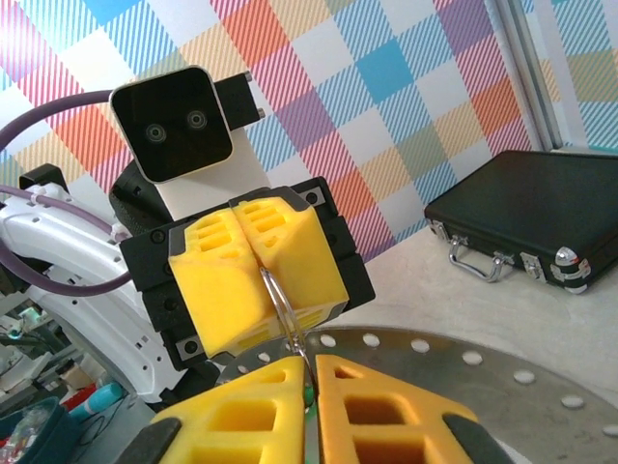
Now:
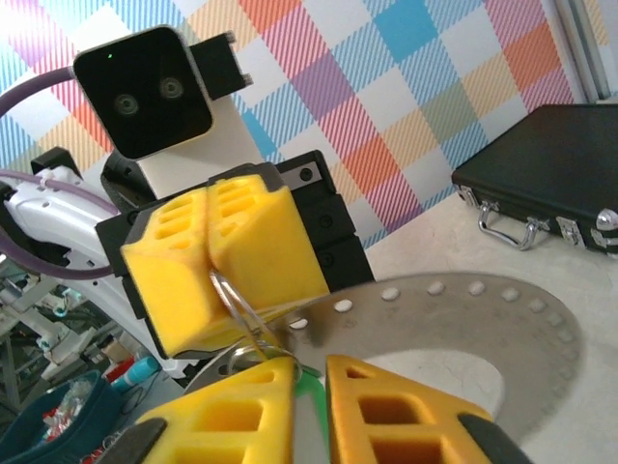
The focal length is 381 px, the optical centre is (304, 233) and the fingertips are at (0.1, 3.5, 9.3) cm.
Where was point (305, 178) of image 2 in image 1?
[311, 201]
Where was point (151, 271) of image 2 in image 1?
[201, 278]
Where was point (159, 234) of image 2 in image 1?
[202, 247]
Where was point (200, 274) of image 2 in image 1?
[255, 277]
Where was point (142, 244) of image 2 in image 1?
[188, 255]
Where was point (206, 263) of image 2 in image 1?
[258, 269]
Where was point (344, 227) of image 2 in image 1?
[346, 245]
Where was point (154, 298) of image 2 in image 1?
[199, 302]
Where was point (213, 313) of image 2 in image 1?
[266, 311]
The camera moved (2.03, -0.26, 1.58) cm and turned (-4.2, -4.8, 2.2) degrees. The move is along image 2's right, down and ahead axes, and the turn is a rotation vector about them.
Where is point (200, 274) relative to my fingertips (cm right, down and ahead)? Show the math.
Same point in image 1: (255, 277)
Lens distortion: small
With the camera's turn undone = (255, 277) rotated by (4.2, 4.8, -2.2) degrees = (289, 250)
Shift in x = 289 - 200 = 89 px
Pixels from centre = 289 - 304 = -15 px
Depth = (focal length * move right - pixels from centre * move ahead) / shift = (381 * 2.03 - (-15) * 1.58) / 89 = (773.43 - (-23.7)) / 89 = 797.13 / 89 = 9.0 cm
Right of the camera = (x - centre x) * depth / focal length = (200 - 304) * 9.0 / 381 = -2.5 cm
Down from the camera = (y - centre y) * depth / focal length = (274 - 233) * 9.0 / 381 = 1.0 cm
From the fingertips = (right, down, depth) - fingertips = (-2.5, 1.0, 9.0) - (0.1, 3.5, 9.3) = (-2.6, -2.5, -0.3) cm
Between the fingers? no
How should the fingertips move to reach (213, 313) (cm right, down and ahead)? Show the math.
Same point in image 1: (266, 311)
Lens distortion: small
With the camera's turn undone = (266, 311) rotated by (4.2, 4.8, -2.2) degrees = (301, 283)
Shift in x = 301 - 213 = 88 px
Pixels from centre = 301 - 304 = -3 px
Depth = (focal length * move right - pixels from centre * move ahead) / shift = (381 * 2.03 - (-3) * 1.58) / 88 = (773.43 - (-4.74)) / 88 = 778.17 / 88 = 8.8 cm
Right of the camera = (x - centre x) * depth / focal length = (213 - 304) * 8.8 / 381 = -2.1 cm
Down from the camera = (y - centre y) * depth / focal length = (313 - 233) * 8.8 / 381 = 1.8 cm
From the fingertips = (right, down, depth) - fingertips = (-2.1, 1.8, 8.8) - (0.1, 3.5, 9.3) = (-2.2, -1.7, -0.5) cm
Between the fingers? maybe
